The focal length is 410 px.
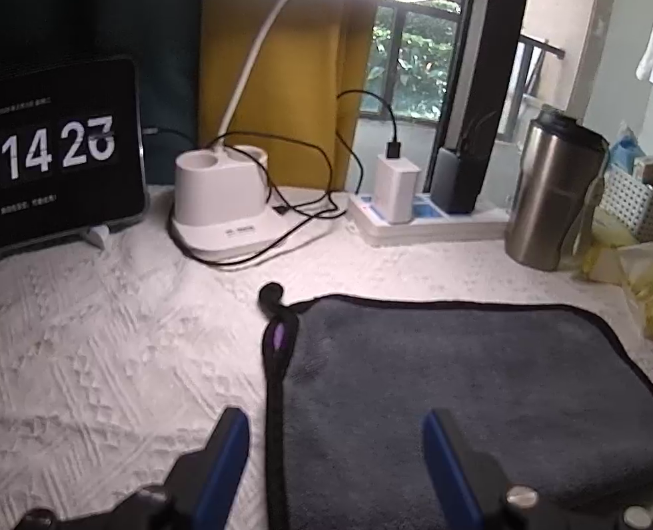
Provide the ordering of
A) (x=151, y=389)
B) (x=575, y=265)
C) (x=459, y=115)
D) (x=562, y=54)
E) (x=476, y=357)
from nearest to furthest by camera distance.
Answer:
(x=151, y=389)
(x=476, y=357)
(x=575, y=265)
(x=459, y=115)
(x=562, y=54)

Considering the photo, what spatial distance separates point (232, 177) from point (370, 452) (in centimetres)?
27.3

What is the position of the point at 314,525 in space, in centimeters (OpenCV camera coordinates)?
(-0.6, 11.5, 15.4)

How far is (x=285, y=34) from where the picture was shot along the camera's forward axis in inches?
13.05

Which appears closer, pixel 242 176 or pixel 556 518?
pixel 556 518

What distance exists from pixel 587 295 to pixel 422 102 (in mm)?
2065

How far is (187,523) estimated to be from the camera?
66 millimetres

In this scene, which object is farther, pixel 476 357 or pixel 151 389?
pixel 476 357

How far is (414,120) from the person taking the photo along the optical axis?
217.5 cm

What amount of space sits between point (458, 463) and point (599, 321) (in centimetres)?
31.7

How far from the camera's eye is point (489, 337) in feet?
0.950

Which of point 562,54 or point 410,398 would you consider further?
point 562,54

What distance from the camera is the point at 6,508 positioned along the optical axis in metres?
0.137

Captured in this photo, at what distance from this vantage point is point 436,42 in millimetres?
1894

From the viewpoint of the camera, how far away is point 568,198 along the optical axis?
0.356 meters

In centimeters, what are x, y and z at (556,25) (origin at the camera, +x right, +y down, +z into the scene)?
(131.4, -145.9, 181.8)

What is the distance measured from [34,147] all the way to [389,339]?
1.228 feet

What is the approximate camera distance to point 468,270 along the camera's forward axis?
38.9 centimetres

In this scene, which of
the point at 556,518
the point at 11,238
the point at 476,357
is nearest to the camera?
the point at 556,518

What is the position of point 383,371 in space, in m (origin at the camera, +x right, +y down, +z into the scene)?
(0.036, 0.067, 0.251)

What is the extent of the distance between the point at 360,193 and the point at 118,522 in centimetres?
44.2

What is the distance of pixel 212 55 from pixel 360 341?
11.94 inches

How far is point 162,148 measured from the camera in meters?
0.417
